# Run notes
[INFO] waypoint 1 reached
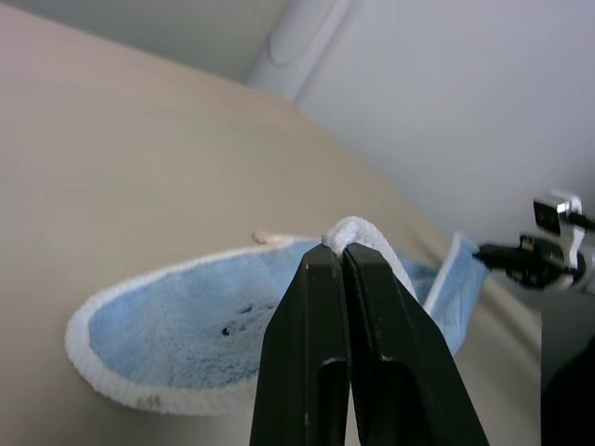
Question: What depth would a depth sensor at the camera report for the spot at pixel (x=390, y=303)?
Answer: Approx. 6.9 cm.

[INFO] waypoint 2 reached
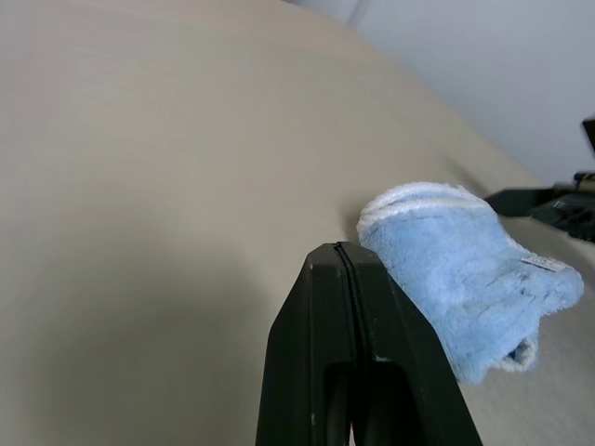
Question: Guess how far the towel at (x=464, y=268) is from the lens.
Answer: Approx. 18.8 cm.

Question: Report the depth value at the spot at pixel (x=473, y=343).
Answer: Approx. 16.3 cm.

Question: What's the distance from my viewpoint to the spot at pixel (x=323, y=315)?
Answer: Approx. 6.4 cm.

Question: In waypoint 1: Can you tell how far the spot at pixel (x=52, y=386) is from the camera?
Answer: Approx. 16.2 cm.

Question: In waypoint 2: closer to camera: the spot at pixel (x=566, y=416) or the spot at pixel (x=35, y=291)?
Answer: The spot at pixel (x=35, y=291).

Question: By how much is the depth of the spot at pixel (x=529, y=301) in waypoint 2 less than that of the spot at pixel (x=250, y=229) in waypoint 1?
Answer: 17.0 cm.

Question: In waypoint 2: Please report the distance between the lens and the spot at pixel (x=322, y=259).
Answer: Approx. 8.0 cm.

